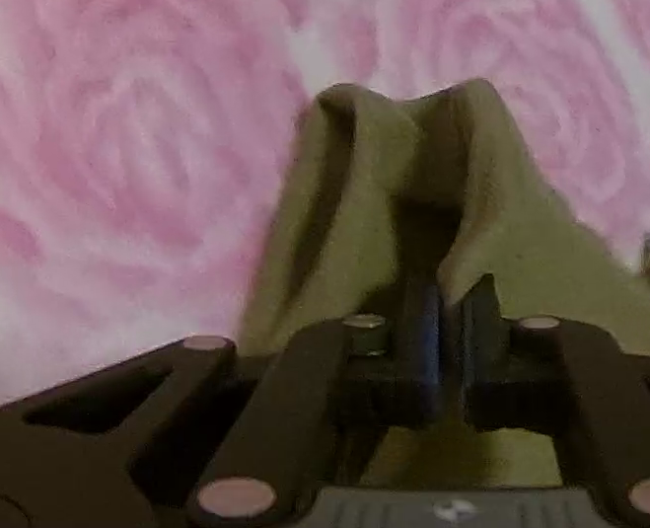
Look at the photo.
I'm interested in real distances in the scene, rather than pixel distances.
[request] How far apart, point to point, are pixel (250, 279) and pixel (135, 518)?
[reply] 11.9 cm.
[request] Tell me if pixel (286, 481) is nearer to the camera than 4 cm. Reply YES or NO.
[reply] NO.
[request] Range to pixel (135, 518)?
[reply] 6.4 cm.
